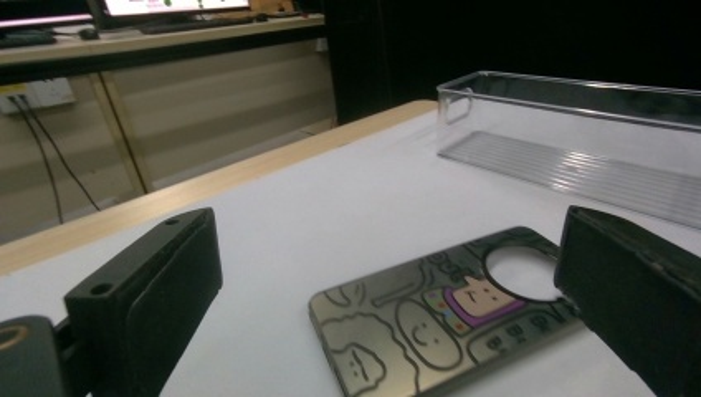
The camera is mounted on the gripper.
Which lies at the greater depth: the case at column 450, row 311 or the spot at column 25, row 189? the spot at column 25, row 189
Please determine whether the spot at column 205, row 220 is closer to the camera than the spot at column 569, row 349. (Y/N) Y
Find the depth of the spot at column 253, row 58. ~1495 mm
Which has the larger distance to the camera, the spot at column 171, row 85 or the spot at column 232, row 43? the spot at column 171, row 85
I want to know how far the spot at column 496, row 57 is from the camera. ~1075 mm
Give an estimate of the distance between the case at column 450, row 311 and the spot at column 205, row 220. ~149 mm
